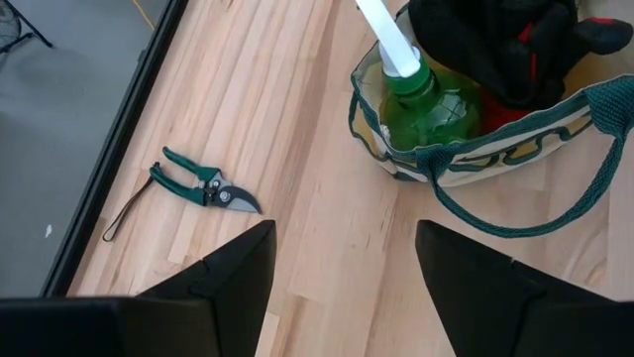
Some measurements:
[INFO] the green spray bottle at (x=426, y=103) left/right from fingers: Right by 3 inches.
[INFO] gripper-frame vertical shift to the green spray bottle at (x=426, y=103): Up by 1 inch.
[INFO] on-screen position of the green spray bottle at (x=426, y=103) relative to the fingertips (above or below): Above.
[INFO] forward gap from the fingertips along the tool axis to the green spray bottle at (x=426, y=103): 6 inches.
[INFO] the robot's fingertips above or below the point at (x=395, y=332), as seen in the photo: Above.
